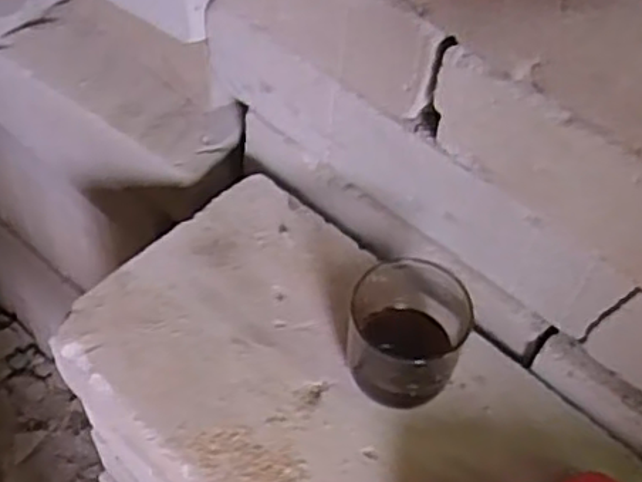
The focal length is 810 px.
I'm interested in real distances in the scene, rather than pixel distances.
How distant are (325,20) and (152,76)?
9.23 inches

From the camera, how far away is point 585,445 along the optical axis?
48.2 cm

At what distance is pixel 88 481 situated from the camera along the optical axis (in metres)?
1.362

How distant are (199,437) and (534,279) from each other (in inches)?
8.75

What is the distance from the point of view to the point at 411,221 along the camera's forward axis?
1.805ft

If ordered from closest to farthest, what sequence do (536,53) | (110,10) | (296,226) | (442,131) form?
(536,53)
(442,131)
(296,226)
(110,10)

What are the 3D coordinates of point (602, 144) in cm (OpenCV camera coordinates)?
(13.7, -4.7, 40.5)

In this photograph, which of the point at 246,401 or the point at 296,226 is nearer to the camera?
the point at 246,401

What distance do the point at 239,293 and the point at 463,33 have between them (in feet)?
0.711

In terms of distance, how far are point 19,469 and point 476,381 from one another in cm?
111.3

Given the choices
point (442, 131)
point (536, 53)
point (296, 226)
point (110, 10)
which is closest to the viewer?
point (536, 53)

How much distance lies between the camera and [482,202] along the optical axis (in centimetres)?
49.2

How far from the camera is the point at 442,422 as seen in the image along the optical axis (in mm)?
484

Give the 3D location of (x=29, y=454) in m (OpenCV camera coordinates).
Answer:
(-0.511, 0.373, 1.393)

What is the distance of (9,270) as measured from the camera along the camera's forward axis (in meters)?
1.368

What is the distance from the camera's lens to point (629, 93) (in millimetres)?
377

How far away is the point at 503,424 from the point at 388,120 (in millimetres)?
197

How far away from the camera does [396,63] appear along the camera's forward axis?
1.577 feet

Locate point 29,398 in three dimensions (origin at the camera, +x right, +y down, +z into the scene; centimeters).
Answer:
(-52.9, 28.6, 144.4)

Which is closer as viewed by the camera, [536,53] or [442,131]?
[536,53]

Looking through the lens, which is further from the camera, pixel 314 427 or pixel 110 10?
pixel 110 10

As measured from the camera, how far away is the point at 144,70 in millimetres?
685

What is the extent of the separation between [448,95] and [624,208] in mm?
111
